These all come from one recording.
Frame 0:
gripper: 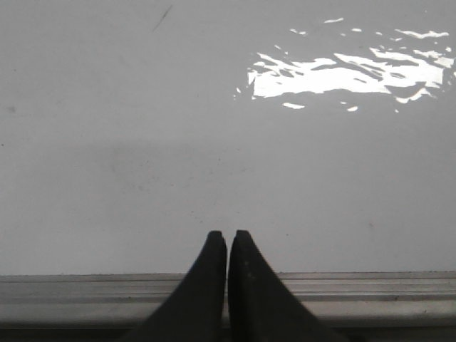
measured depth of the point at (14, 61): 0.18 meters.
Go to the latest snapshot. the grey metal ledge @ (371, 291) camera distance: 0.15 meters.
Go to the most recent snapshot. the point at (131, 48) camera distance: 0.18 meters.
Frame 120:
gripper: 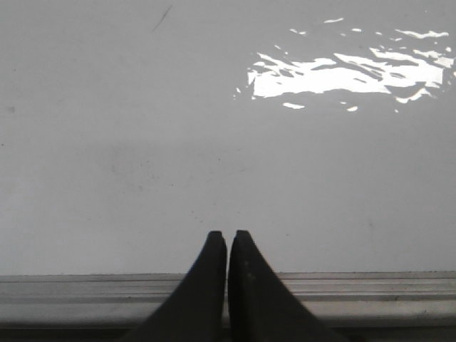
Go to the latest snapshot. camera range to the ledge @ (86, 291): 0.16 meters.
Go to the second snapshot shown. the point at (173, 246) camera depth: 0.16 meters.
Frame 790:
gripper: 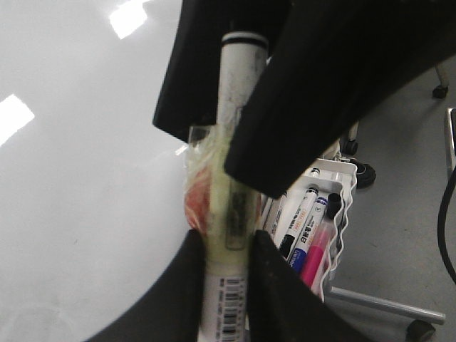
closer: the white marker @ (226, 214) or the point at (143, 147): The white marker @ (226, 214).
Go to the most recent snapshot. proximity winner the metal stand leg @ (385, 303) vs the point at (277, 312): The point at (277, 312).
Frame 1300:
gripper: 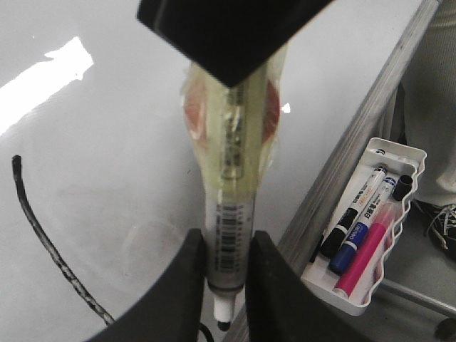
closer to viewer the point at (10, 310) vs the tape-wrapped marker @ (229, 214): The tape-wrapped marker @ (229, 214).
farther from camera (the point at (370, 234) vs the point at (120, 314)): The point at (370, 234).
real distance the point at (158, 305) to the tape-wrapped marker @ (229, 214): 0.03 meters.
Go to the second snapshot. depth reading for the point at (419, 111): 0.17 meters.
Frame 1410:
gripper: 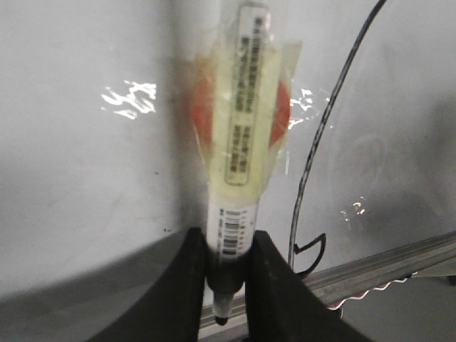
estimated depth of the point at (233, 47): 0.08 meters.
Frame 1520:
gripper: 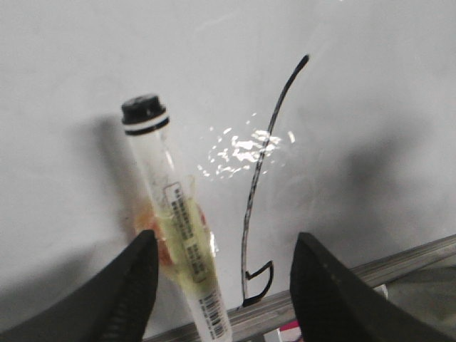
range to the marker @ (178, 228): 0.13 meters.
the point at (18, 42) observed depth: 0.11 meters.
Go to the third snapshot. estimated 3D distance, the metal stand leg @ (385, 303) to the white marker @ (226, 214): 1.08 meters.
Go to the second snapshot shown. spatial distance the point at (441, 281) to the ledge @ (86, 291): 0.16 meters.
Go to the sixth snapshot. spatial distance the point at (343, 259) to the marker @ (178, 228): 0.15 meters.
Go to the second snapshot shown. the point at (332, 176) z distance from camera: 0.16 meters.
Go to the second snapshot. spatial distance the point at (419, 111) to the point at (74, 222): 0.17 meters.
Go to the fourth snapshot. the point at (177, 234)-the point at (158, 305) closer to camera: The point at (158, 305).
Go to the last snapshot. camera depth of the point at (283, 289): 0.21 meters.
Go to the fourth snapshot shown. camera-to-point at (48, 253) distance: 0.15 meters.
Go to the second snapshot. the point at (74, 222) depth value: 0.17 meters.
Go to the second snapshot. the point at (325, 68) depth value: 0.17 meters.
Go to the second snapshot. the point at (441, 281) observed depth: 0.15 meters.
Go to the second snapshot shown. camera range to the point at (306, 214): 0.16 meters.
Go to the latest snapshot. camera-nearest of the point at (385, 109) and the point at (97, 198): The point at (97, 198).
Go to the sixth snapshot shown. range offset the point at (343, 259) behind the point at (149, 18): 0.10 meters.
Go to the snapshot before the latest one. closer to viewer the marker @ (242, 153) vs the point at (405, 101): The marker @ (242, 153).
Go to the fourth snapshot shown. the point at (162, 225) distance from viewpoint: 0.18 meters.
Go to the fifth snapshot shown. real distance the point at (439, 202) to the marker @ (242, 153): 0.17 meters.
